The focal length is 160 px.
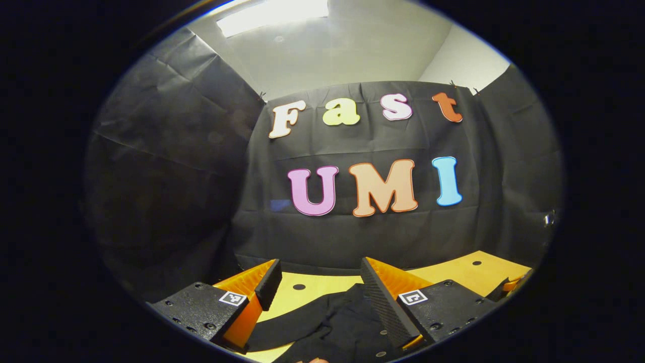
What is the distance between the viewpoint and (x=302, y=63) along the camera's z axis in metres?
1.46

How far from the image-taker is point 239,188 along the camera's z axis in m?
0.92

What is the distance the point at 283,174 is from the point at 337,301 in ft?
2.60

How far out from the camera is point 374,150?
77.3cm

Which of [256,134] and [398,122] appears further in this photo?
[256,134]

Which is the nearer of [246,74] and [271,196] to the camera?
[271,196]

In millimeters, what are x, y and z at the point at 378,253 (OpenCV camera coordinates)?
(278, 400, 694)

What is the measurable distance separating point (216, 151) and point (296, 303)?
0.85 m

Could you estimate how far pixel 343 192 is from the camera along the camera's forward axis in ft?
2.60

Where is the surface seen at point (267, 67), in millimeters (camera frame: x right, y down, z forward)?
(-723, -1722, 1448)

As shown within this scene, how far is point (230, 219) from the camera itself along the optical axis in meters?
0.84

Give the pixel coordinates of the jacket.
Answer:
(337, 322)

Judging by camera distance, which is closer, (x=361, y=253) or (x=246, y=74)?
(x=361, y=253)

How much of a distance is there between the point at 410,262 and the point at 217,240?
1.04 metres

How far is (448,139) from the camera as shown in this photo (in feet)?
2.07

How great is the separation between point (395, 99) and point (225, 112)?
0.99 metres

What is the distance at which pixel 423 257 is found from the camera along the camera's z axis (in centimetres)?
61.4

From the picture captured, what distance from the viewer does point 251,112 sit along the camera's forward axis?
3.044 feet
